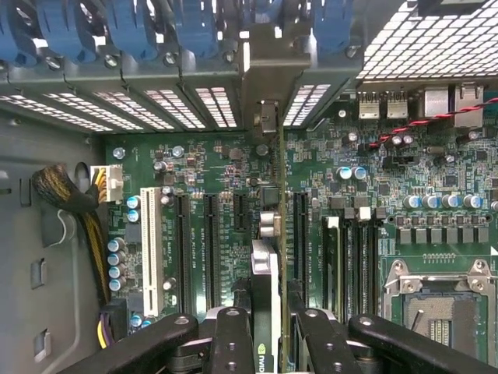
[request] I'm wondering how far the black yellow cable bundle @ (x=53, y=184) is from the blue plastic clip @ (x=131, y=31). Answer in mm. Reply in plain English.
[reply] About 94mm apart.
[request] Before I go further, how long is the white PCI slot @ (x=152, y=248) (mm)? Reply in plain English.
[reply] Approximately 85mm.
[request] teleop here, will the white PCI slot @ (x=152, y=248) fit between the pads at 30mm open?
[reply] yes
